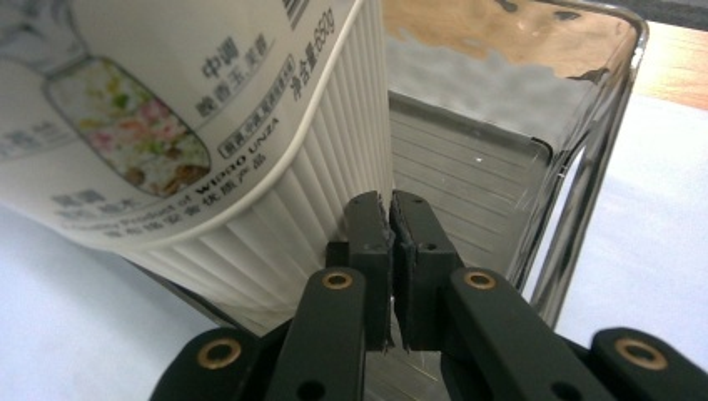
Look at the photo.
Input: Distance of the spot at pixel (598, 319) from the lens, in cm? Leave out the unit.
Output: 15.0
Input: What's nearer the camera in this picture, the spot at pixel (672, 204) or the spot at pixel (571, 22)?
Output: spot at pixel (571, 22)
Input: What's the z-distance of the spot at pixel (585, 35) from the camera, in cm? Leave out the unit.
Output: 13.9
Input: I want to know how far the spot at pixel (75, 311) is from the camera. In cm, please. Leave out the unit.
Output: 17.8
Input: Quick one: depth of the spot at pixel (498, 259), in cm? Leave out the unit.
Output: 16.6
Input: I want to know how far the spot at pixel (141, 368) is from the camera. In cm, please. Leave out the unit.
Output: 16.2
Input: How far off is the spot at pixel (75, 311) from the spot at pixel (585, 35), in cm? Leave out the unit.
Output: 25.9
